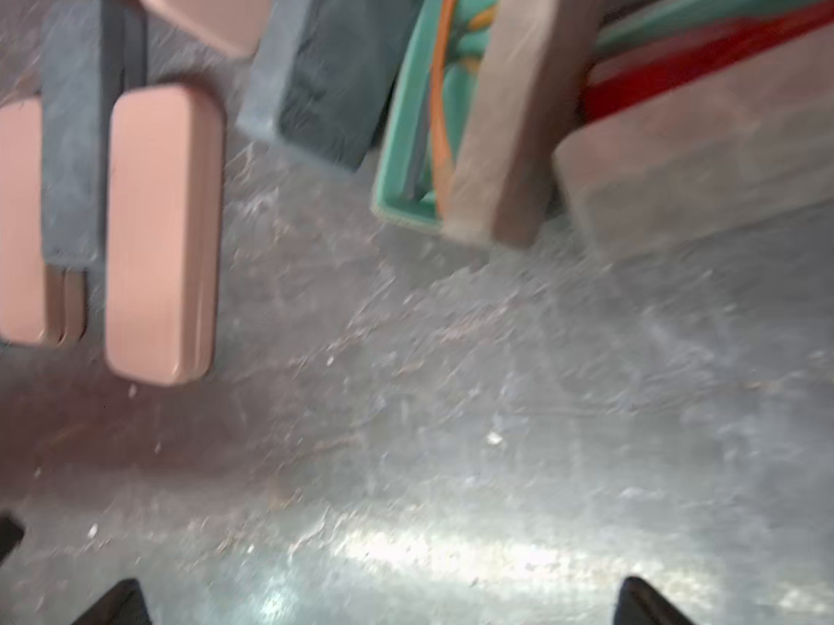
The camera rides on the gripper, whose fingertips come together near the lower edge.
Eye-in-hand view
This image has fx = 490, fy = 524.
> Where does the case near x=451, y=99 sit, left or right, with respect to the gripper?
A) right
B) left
A)
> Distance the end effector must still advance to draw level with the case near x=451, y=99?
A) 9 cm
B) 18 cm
B)
